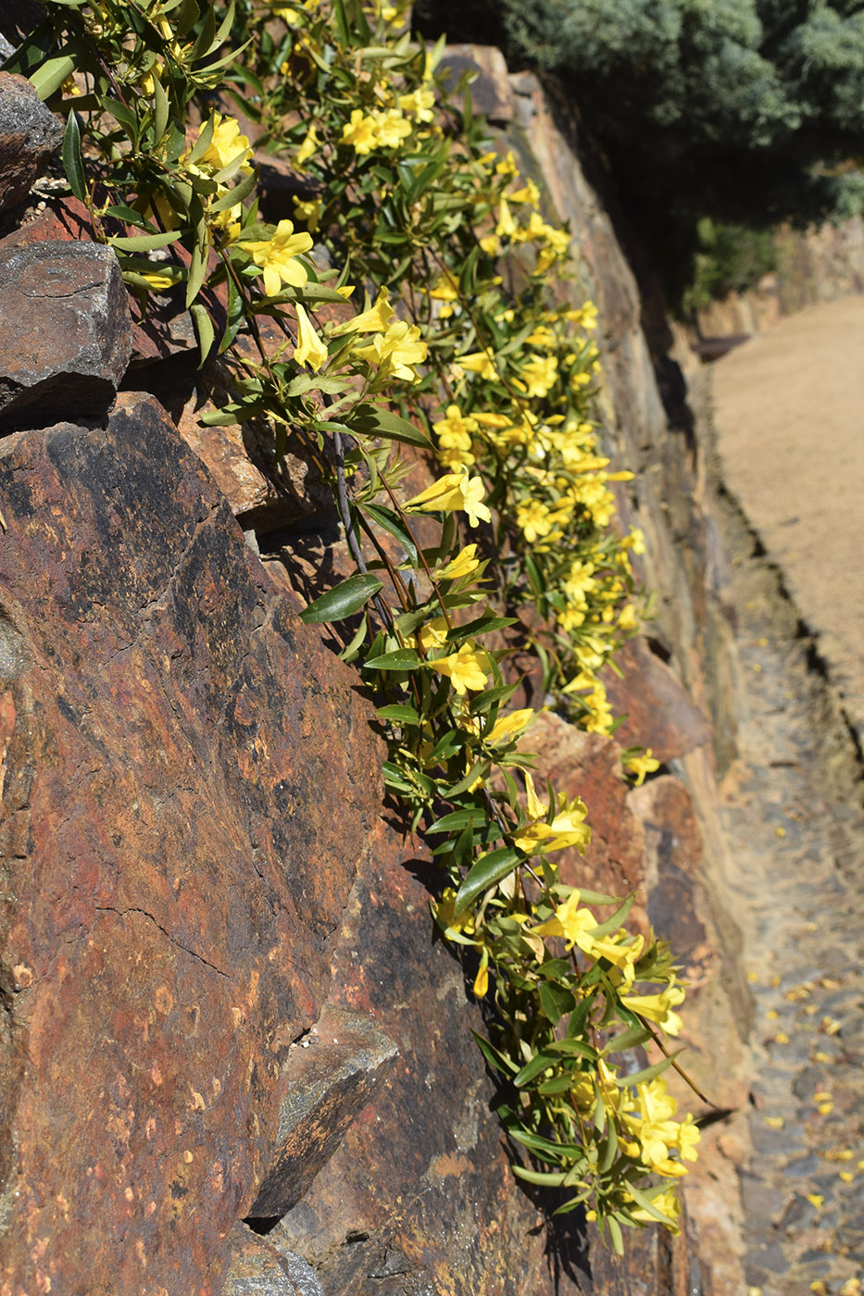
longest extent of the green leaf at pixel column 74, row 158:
4.5 centimeters
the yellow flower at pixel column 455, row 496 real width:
2.2 centimeters
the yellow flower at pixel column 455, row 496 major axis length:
4.1 centimeters
